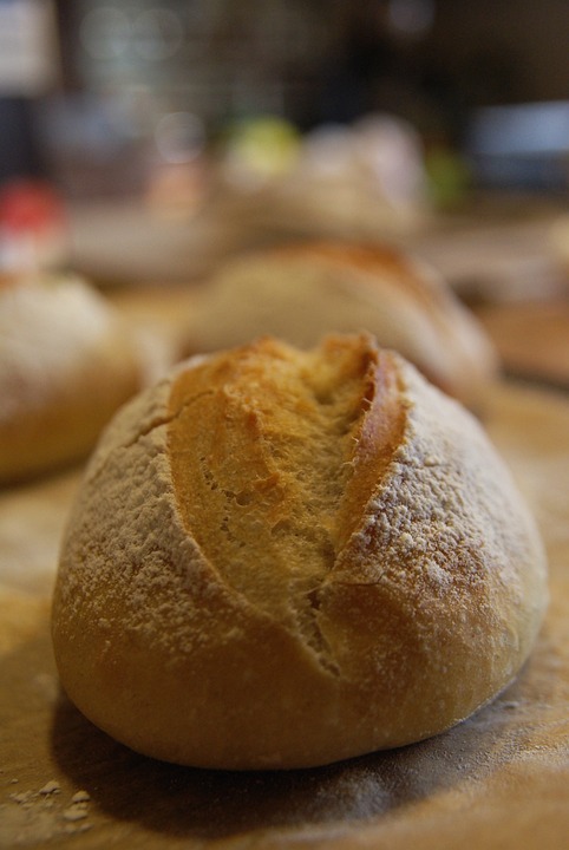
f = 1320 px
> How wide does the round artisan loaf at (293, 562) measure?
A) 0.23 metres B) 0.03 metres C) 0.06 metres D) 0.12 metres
D)
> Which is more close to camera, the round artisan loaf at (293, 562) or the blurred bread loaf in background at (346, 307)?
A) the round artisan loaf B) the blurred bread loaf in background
A)
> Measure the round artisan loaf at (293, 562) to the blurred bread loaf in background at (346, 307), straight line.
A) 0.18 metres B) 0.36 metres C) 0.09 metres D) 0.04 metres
A)
